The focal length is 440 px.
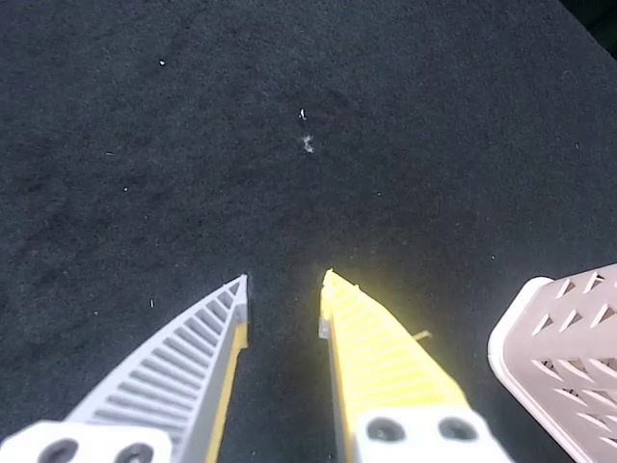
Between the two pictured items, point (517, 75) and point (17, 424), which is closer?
point (17, 424)

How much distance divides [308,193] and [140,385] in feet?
0.528

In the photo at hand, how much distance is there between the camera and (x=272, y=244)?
221 mm

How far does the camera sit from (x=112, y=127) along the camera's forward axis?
0.217 metres

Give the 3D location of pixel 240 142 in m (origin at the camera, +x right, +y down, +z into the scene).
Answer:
(-0.030, -0.045, 0.234)

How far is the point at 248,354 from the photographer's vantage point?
201 millimetres

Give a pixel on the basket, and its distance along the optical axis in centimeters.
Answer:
(568, 339), 19.4 centimeters

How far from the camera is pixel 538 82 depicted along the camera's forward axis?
12.50 inches

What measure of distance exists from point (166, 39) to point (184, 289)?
13.9 centimetres

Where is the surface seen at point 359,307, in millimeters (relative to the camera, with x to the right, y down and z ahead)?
(17, 22, 120)

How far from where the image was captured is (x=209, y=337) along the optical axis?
10.6 cm

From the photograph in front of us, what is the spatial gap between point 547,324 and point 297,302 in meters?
0.124

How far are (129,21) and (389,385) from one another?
233 millimetres

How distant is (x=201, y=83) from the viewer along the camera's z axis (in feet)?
0.783

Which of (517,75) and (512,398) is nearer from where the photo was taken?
(512,398)

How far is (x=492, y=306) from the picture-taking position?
0.246 meters

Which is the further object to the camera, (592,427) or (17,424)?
(592,427)

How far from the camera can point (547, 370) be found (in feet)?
0.671
